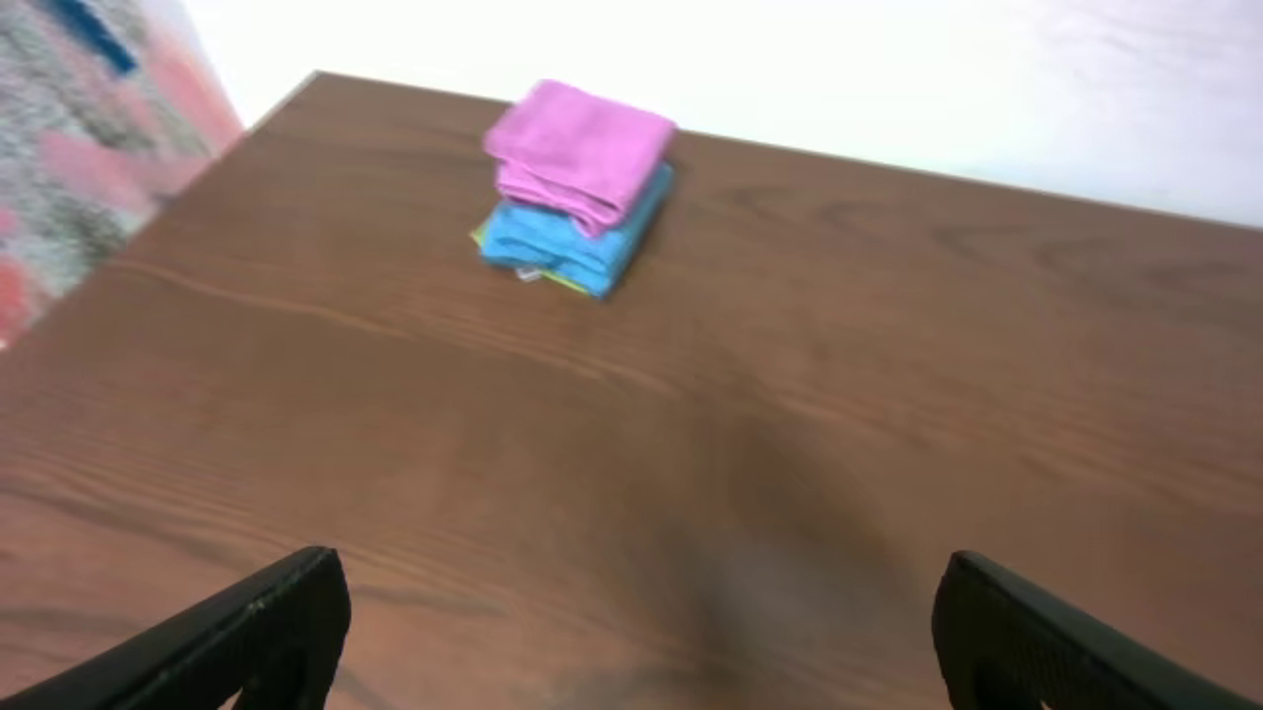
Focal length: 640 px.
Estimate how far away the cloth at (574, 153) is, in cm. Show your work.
True size ≈ 12.9 cm
Edge pixels: (501, 118), (642, 185)
Apparent size = √((642 - 501)² + (185 - 118)²) = 156 px
Depth = focal length × true size / apparent size = 640 × 12.9 / 156 = 52.9 cm
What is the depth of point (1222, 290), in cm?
57.4
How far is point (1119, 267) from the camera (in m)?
0.589
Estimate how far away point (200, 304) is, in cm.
51.5
